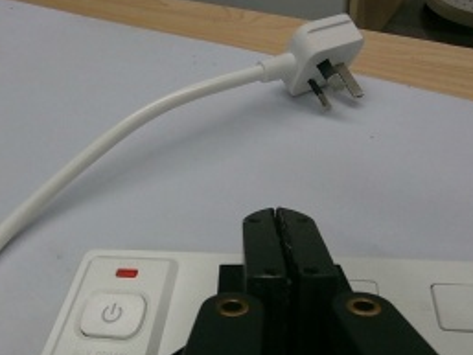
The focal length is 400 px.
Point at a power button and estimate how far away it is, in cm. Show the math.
Position in the image: (115, 311)
Edge pixels: (110, 336), (114, 292)
Apparent span = sqrt((114 - 110)^2 + (336 - 292)^2) = 44 px
Physical span ≈ 1.3 cm
Distance = focal length * physical span / apparent span = 400 * 1.3 / 44 = 11.8 cm
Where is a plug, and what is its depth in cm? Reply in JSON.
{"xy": [326, 43], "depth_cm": 18.7}
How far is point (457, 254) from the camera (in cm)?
14.3
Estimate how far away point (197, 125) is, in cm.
20.9
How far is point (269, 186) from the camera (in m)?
0.175
